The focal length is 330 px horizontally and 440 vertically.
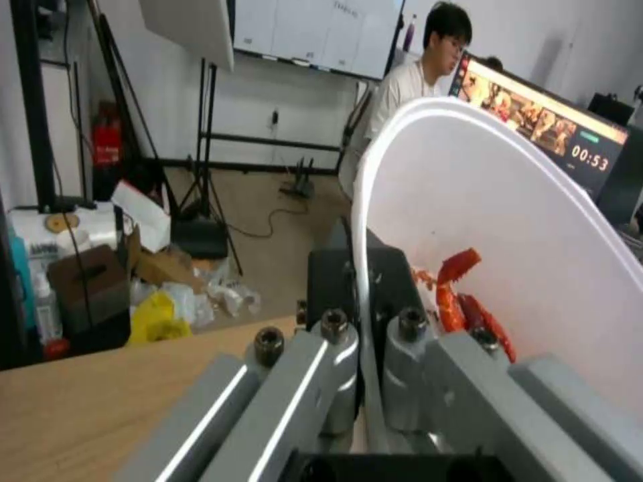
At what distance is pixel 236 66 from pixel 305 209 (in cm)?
104.5

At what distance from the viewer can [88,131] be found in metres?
1.76

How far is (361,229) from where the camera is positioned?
122mm

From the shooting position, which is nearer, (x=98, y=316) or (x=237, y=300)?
(x=98, y=316)

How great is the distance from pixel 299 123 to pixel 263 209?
0.77 meters

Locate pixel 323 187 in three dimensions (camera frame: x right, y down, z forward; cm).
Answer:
(3.1, -40.7, 333.4)

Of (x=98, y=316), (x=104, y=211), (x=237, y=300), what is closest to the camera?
(x=98, y=316)

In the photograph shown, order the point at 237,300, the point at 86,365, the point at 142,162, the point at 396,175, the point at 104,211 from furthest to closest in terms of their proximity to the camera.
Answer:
the point at 142,162 → the point at 237,300 → the point at 104,211 → the point at 86,365 → the point at 396,175

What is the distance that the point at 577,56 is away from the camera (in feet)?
13.59

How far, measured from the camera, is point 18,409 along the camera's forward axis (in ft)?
1.48

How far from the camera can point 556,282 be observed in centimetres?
20.9

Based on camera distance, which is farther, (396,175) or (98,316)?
(98,316)

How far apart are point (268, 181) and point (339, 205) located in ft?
2.32

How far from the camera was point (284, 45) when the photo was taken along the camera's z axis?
8.202 feet

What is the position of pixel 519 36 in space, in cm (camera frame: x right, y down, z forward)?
(221.0, -170.5, 359.1)

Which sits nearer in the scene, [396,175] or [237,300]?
[396,175]

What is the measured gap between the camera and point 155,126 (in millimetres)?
2508

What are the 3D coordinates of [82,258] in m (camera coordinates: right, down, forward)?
(-0.606, 0.035, 0.817)

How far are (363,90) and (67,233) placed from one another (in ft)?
5.59

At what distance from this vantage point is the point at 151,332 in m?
1.26

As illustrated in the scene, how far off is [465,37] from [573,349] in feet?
6.25

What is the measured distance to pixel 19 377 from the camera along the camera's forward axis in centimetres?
47.9

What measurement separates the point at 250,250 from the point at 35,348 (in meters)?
1.64
